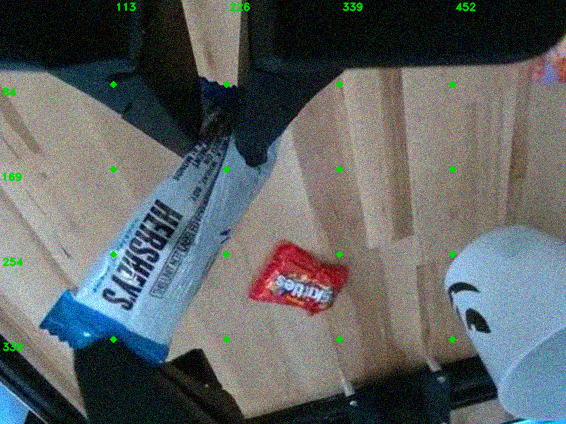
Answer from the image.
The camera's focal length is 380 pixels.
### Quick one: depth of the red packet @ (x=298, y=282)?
About 356 millimetres

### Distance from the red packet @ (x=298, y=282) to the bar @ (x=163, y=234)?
About 271 millimetres

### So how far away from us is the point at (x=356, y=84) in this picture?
About 281 millimetres

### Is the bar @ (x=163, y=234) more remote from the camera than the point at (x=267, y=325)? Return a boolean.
False

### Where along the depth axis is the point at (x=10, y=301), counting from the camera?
About 327 millimetres

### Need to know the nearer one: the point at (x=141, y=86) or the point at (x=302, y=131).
The point at (x=141, y=86)

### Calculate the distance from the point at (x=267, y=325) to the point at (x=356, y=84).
About 252 millimetres

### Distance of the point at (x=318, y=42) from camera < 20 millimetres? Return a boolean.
False

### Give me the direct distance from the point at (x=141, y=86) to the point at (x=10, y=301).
About 361 millimetres

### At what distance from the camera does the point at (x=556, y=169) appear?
About 355 millimetres

